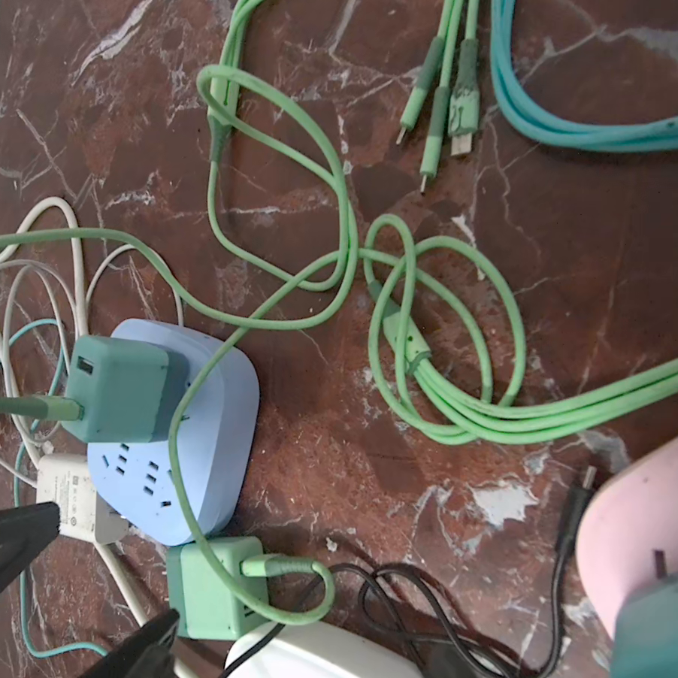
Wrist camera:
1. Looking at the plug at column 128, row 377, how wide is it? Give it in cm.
4.9 cm
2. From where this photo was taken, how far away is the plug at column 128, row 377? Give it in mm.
That's 218 mm.
